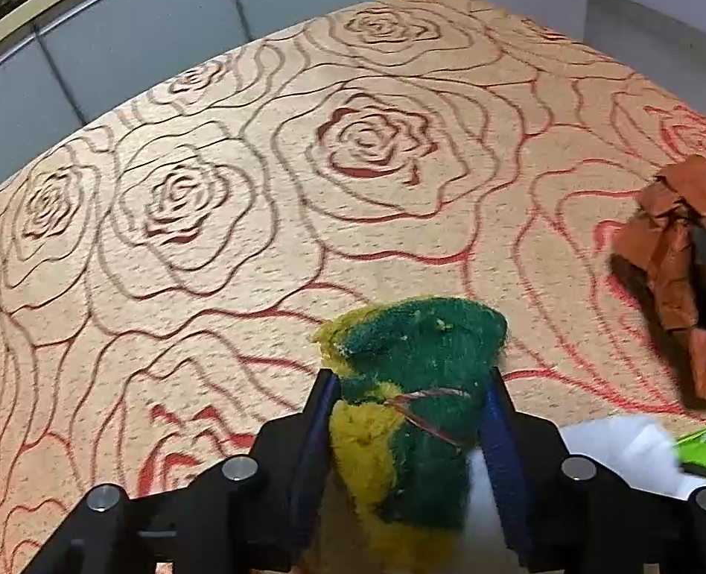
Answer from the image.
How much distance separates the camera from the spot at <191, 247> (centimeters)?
The spot at <191, 247> sits about 19.1 centimeters away.

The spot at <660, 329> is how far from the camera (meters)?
Estimated at 0.126 meters.

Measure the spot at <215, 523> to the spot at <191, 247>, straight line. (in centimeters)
It's about 14.5 centimeters.

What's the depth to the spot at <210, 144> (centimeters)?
That's 23.8 centimeters.

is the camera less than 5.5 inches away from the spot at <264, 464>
yep

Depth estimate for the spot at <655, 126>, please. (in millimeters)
The spot at <655, 126> sits about 182 millimeters away.

